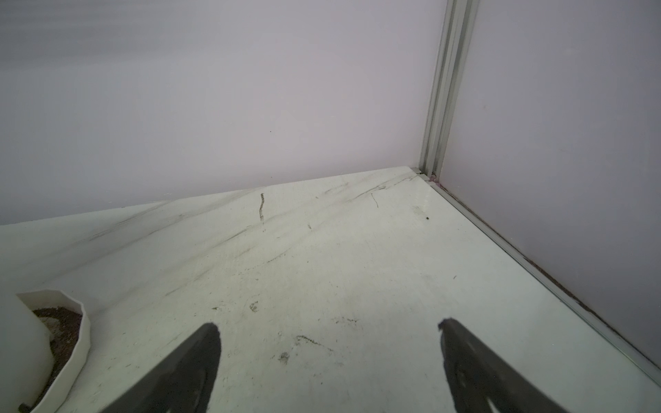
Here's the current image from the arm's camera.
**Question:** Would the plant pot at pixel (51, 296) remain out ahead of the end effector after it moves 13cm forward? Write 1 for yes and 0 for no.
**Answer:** 0

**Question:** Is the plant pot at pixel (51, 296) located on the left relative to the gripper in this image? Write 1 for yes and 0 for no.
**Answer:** 1

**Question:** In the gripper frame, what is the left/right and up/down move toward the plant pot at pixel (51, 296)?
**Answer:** 25.9cm to the left / 8.8cm down

